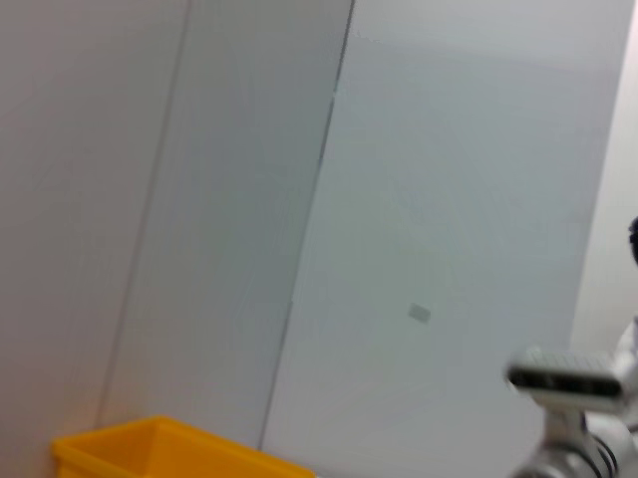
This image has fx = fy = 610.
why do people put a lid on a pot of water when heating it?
so it boils faster

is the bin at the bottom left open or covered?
open

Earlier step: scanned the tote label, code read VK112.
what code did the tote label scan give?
VK112

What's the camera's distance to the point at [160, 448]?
61.4 cm

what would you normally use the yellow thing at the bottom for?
holding or storing items

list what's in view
yellow bin, grey wall panels, white camera-like device on a mount

